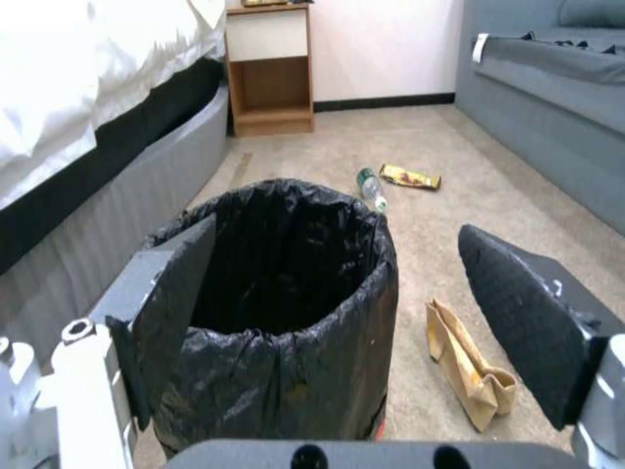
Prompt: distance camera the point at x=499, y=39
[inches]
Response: ~50.0 inches.

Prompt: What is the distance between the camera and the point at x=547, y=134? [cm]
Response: ~102.8 centimeters.

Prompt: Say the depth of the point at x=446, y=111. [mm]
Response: ~1715 millimeters.

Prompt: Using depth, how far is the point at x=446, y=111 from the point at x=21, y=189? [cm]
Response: ~176.4 centimeters.

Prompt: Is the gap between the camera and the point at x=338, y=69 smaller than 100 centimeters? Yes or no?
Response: No.

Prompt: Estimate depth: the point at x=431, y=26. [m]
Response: ~1.701 meters.

